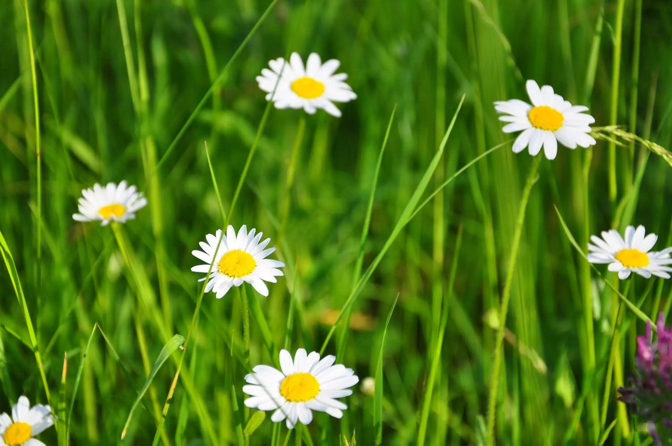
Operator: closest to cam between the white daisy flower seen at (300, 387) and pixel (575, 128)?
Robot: white daisy flower seen at (300, 387)
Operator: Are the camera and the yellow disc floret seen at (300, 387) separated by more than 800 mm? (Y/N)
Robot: N.
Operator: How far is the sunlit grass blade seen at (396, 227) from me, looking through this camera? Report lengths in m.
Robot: 0.389
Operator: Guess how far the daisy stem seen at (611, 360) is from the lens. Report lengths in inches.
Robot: 15.4
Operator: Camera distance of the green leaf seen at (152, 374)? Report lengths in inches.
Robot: 13.3
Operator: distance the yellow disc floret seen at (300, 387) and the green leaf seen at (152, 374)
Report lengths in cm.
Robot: 5.6
